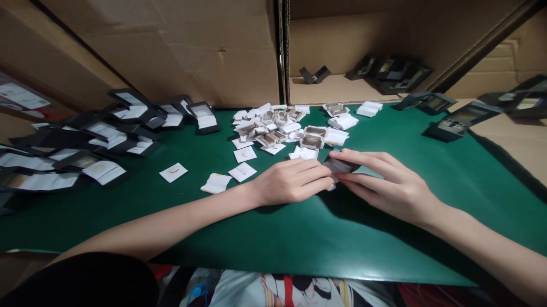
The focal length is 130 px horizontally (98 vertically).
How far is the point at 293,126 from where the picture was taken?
11.77 inches

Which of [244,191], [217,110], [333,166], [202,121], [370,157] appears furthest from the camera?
[217,110]

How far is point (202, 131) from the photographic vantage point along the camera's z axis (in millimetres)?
317

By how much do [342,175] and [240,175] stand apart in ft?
0.56

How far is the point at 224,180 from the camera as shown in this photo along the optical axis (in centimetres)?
24.6

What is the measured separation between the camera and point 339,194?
0.21 metres

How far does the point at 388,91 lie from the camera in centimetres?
37.5

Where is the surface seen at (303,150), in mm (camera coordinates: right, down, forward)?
(56, -8, 280)

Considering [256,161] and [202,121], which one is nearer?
[256,161]

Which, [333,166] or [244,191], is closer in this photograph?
[244,191]

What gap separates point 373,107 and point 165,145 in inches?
20.69

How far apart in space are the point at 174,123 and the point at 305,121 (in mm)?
332

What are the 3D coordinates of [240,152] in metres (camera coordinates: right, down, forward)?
(-0.076, -0.003, 0.285)

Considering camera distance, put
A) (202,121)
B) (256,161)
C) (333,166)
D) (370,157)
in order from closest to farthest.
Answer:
(370,157), (333,166), (256,161), (202,121)

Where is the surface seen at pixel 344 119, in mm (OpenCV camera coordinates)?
(156, -105, 309)

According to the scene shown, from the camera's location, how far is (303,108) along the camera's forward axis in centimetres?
36.8

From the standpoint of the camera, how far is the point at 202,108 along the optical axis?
31.8cm

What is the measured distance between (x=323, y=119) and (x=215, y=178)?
0.31m

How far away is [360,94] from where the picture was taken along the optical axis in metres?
1.22

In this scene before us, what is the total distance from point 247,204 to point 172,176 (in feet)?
0.58

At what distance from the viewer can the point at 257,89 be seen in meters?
0.33

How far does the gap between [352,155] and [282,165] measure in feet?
0.31
